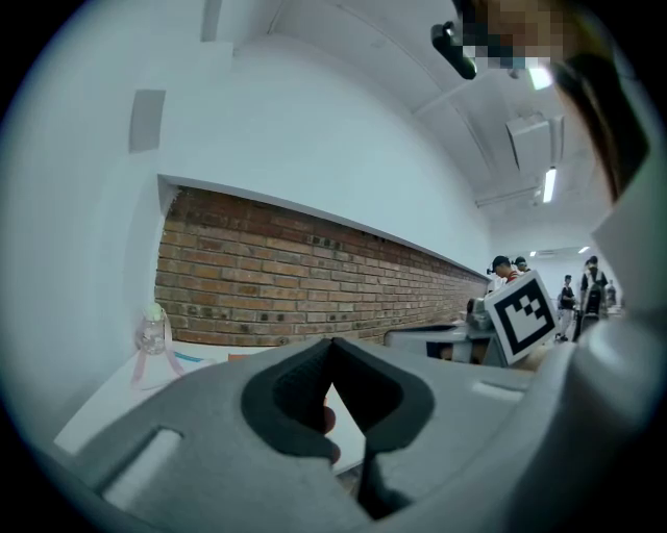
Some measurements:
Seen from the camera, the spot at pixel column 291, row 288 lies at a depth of 76.1 cm.
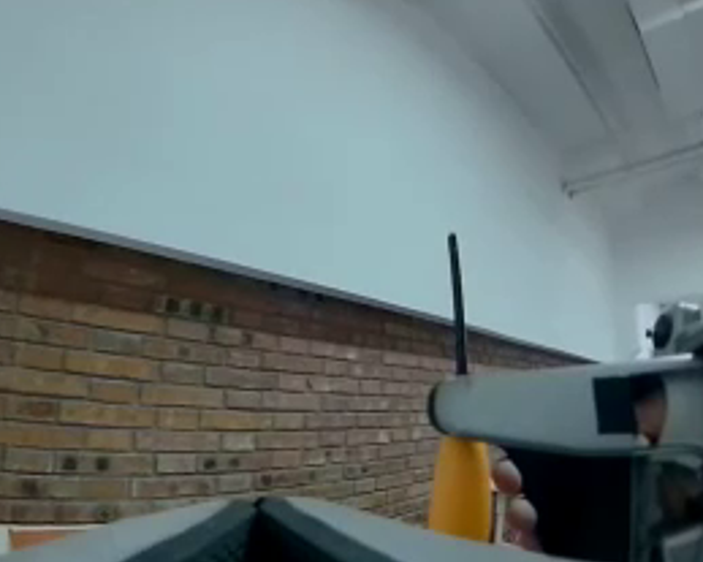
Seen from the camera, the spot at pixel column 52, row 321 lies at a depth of 76.4 cm.
